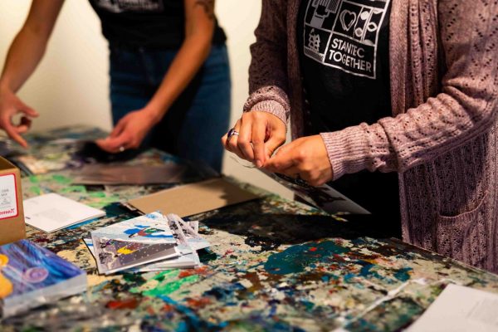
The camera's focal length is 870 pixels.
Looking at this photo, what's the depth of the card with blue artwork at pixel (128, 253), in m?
1.457 meters.

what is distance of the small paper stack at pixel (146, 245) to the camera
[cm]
147.3 centimeters.

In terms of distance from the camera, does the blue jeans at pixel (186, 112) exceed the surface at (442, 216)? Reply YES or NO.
YES.

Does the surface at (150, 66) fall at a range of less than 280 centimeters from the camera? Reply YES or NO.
YES.

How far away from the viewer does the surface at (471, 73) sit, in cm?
139.9 centimeters.

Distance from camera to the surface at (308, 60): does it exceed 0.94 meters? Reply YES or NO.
YES.

